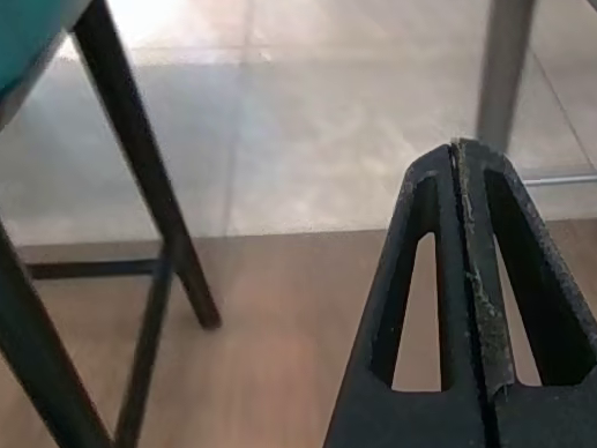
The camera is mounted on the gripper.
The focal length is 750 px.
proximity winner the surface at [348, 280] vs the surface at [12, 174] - The surface at [348, 280].
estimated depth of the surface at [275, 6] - 174 centimeters.
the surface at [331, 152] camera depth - 130 centimeters.
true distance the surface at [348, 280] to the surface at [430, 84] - 55 centimeters.
